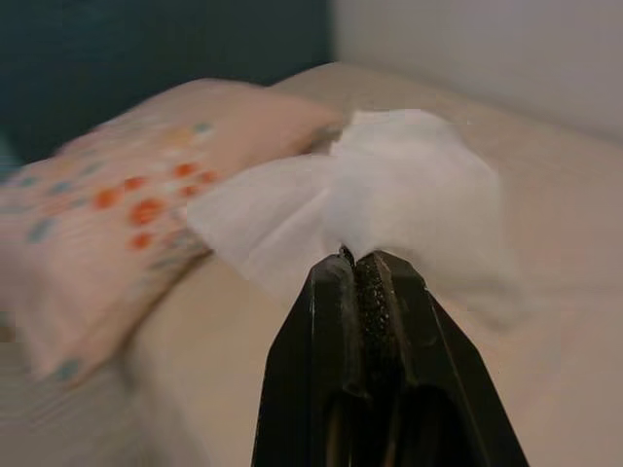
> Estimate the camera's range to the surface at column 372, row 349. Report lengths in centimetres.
6.7 cm
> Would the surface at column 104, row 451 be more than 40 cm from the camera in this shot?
yes
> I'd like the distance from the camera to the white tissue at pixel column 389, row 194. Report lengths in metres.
0.108 m
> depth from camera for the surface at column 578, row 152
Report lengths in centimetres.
77.3 cm
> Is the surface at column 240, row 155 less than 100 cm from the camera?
yes
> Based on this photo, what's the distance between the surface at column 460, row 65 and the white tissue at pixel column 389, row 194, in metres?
0.907 m
